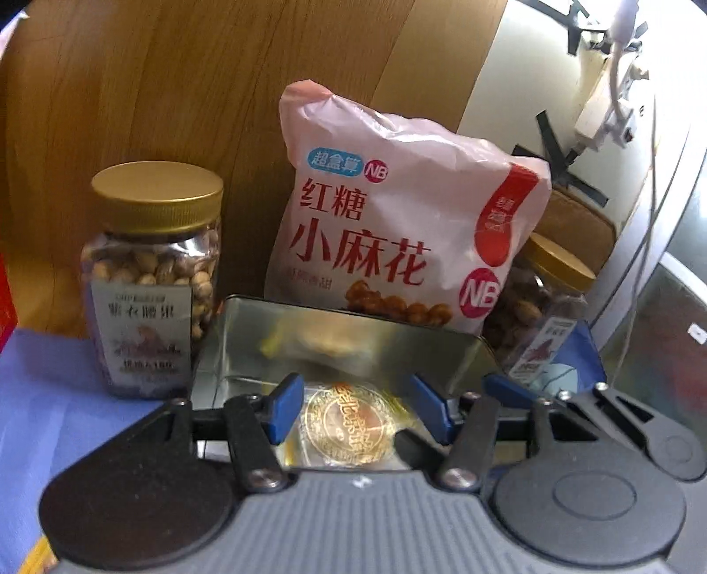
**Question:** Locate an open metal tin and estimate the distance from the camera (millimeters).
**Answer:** (248, 340), 218 millimeters

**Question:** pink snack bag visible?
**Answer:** yes

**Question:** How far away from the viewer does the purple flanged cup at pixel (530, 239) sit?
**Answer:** not in frame

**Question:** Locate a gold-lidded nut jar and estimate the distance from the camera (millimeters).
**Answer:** (149, 273), 156 millimeters

